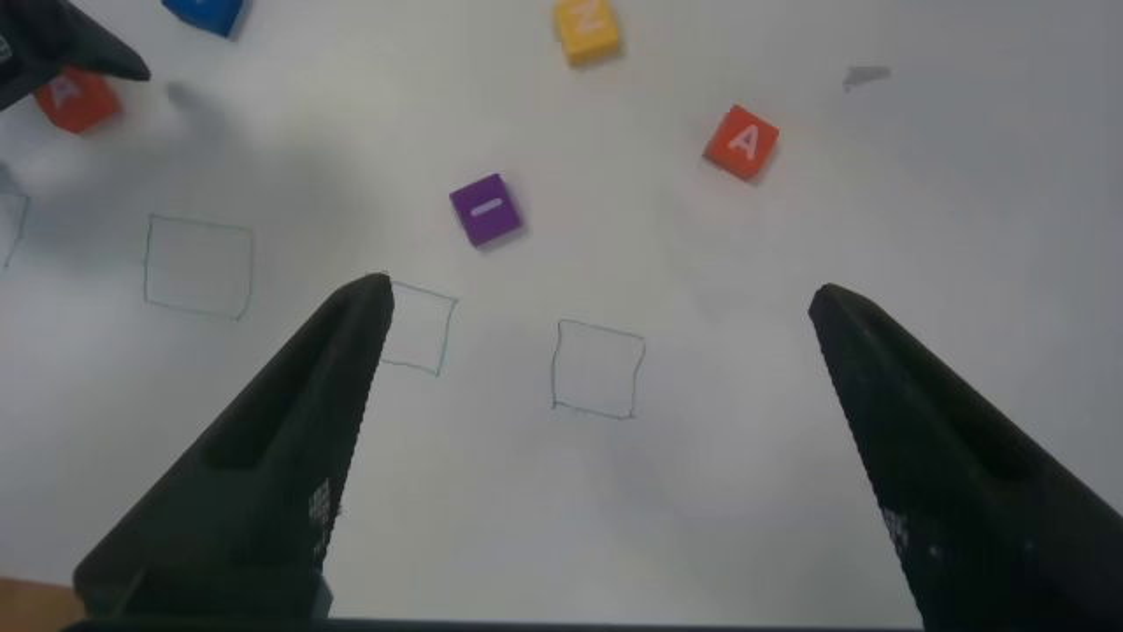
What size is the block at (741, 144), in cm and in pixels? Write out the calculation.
Real size ≈ 3.2 cm
Edges: (727, 169), (758, 117)
Size in the image = √((758 − 727)² + (169 − 117)²) = 61 px
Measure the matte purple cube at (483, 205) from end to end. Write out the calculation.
Real size ≈ 3.1 cm
Edges: (473, 183), (497, 235)
Size in the image = √((497 − 473)² + (235 − 183)²) = 57 px
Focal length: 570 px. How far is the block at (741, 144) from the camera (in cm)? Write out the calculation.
Depth = focal length × real size ÷ size in the image = 570 × 3.2 ÷ 61 = 29.9 cm
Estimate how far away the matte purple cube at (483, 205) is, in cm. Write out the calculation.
Depth = focal length × real size ÷ size in the image = 570 × 3.1 ÷ 57 = 31.0 cm
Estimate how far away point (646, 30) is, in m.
0.327
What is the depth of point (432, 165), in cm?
32.0
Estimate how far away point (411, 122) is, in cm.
32.0
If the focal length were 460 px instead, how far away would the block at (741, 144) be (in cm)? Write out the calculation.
Depth = focal length × real size ÷ size in the image = 460 × 3.2 ÷ 61 = 24.1 cm
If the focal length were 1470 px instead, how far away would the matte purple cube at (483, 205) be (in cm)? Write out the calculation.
Depth = focal length × real size ÷ size in the image = 1470 × 3.1 ÷ 57 = 79.9 cm
